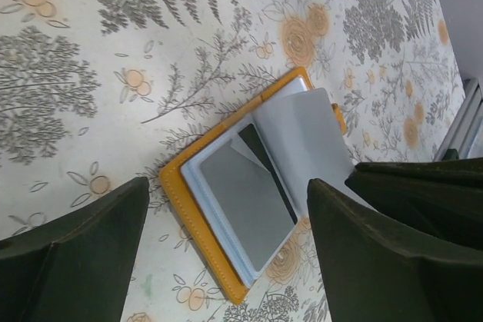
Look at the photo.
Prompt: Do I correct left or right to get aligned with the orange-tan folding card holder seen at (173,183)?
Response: left

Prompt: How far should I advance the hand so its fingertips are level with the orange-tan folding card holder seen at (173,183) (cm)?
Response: 1.9

